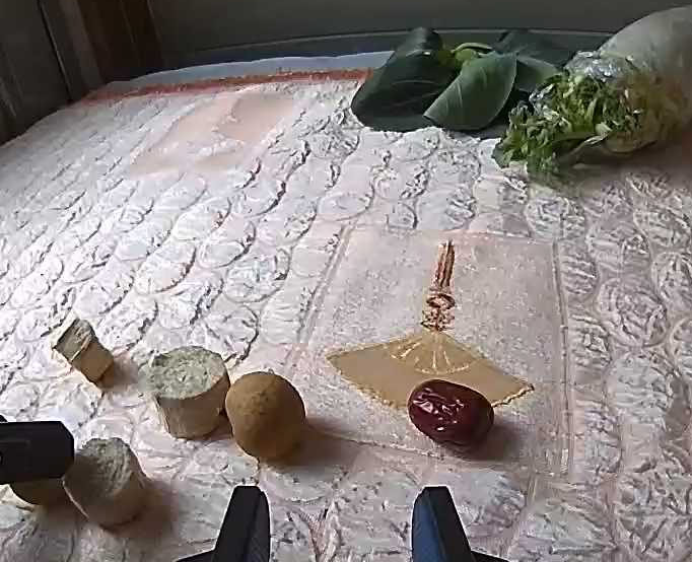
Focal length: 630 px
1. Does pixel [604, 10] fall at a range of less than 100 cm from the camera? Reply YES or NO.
YES
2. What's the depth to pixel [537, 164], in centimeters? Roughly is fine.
32 cm
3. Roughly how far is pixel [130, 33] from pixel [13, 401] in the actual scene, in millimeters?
643 mm
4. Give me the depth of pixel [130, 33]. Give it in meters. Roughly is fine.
0.75 m
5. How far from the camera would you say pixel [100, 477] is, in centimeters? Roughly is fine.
18 cm
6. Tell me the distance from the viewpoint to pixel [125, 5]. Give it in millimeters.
728 mm
